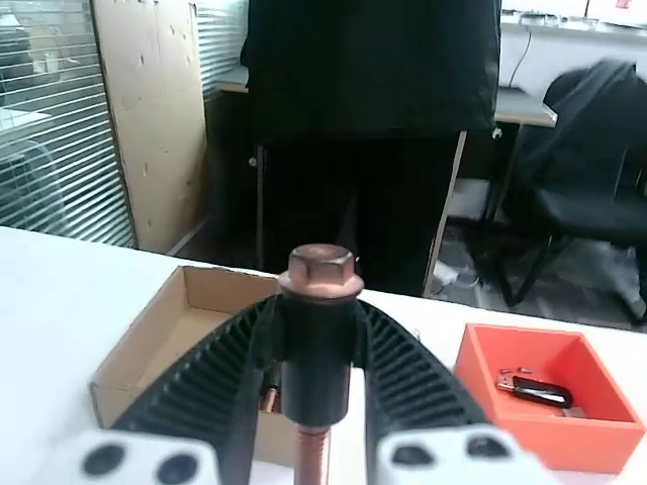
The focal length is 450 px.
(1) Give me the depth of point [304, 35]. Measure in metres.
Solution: 0.696 metres
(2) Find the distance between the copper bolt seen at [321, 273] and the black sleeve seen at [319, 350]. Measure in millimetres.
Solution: 22 millimetres
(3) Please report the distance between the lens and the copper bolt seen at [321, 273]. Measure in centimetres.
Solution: 12.1 centimetres
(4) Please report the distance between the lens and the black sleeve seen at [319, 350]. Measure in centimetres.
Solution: 12.5 centimetres
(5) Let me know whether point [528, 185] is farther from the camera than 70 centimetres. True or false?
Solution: true
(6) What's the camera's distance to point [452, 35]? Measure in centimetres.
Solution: 70.7 centimetres
